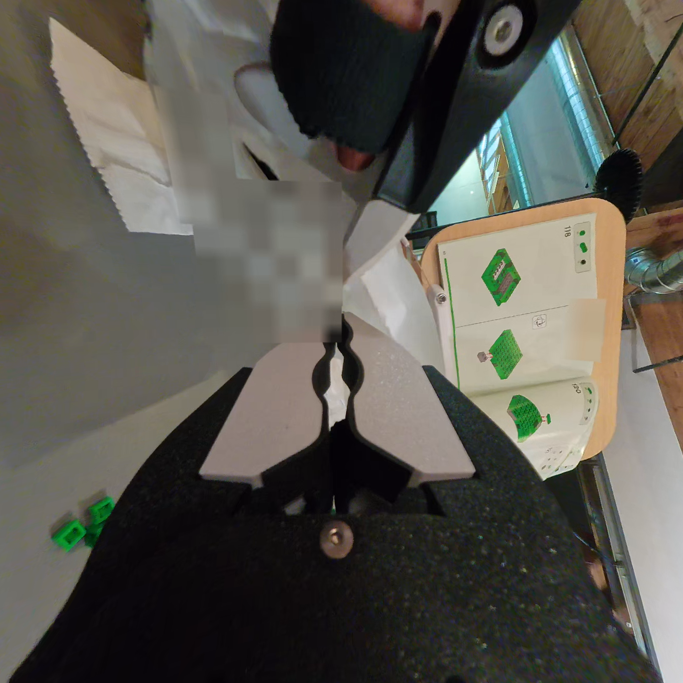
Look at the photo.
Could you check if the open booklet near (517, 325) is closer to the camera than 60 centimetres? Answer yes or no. yes
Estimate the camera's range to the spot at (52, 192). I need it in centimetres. 12.7
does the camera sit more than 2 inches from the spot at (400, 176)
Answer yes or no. yes
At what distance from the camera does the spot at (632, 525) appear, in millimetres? 2803
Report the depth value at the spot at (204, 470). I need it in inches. 2.5
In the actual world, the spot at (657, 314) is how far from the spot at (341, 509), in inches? 179.3
